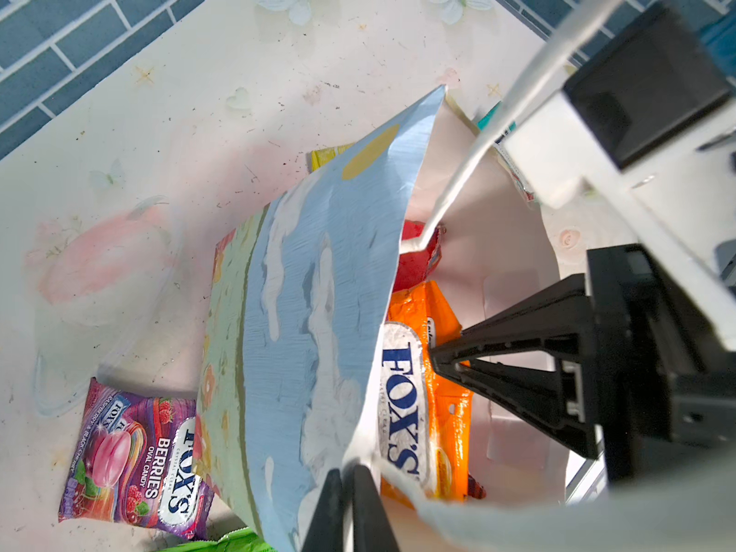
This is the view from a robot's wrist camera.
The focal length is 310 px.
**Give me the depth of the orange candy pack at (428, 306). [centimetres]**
About 18 cm.

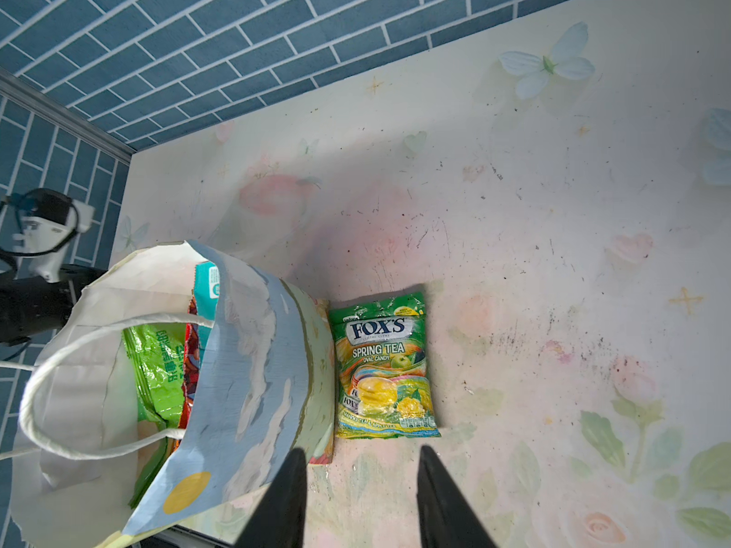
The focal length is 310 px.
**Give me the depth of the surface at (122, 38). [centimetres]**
About 53 cm.

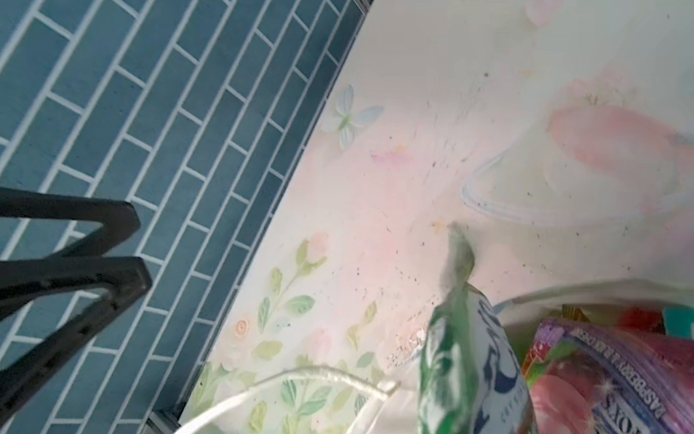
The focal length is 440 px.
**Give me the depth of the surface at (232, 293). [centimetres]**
About 78 cm.

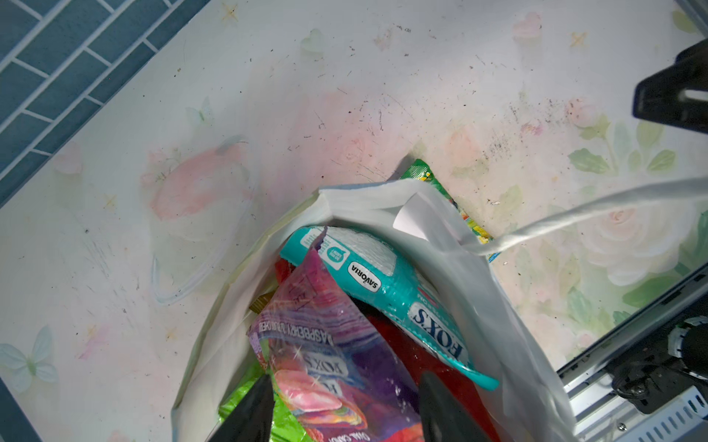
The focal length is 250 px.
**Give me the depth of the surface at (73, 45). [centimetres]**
About 34 cm.

